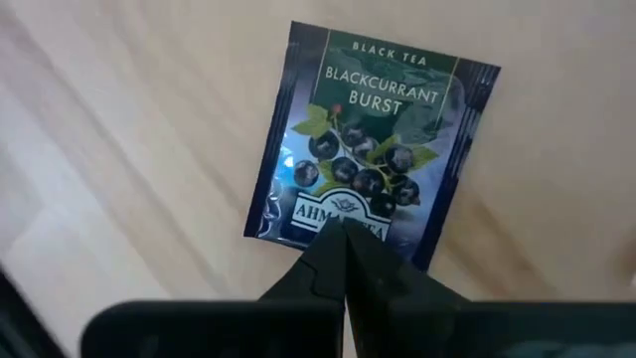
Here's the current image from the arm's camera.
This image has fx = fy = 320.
measured depth of the dark blackcurrant sachet at (x=370, y=149): 97 millimeters
the point at (x=36, y=146) z-depth: 119 millimeters
the point at (x=216, y=61) range from camera: 103 millimeters
